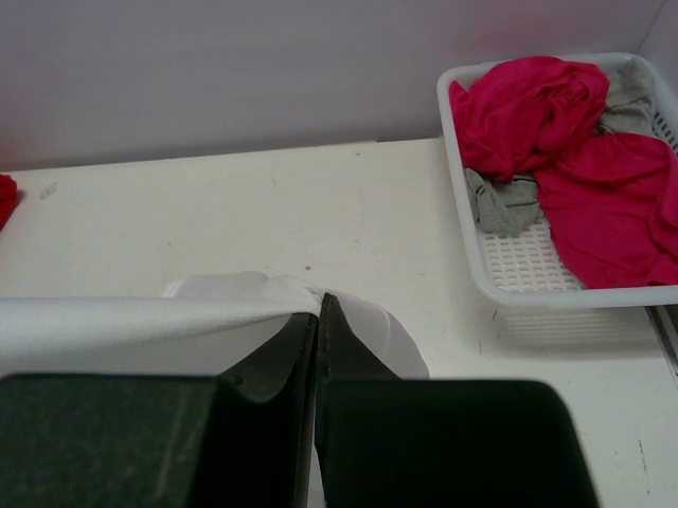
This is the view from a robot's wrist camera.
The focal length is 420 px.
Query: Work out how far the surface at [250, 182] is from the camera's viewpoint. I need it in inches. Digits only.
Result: 24.7
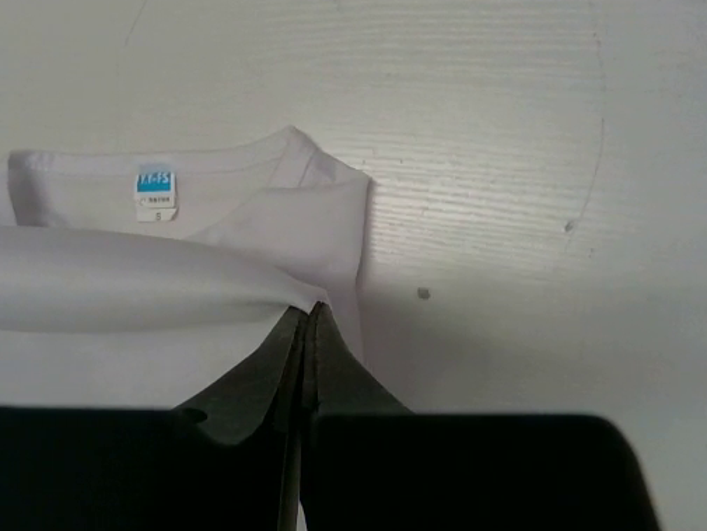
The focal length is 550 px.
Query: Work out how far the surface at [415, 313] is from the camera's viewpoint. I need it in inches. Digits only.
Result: 10.5
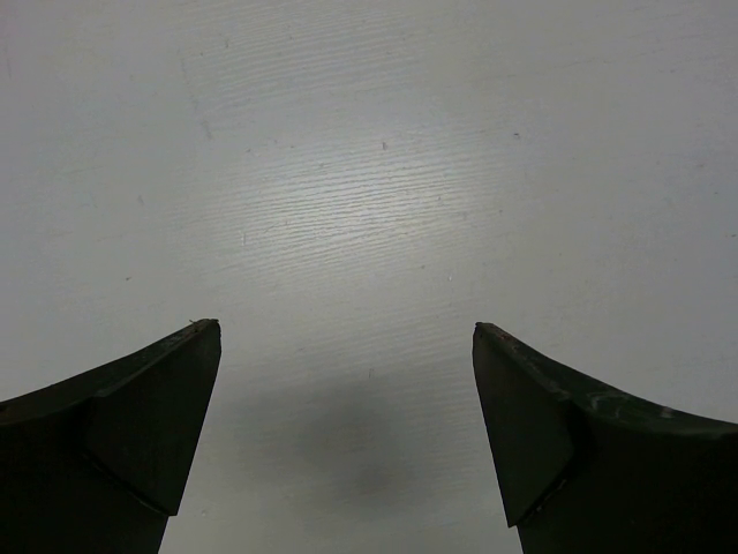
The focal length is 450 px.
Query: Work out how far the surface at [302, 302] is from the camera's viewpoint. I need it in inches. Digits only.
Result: 11.8
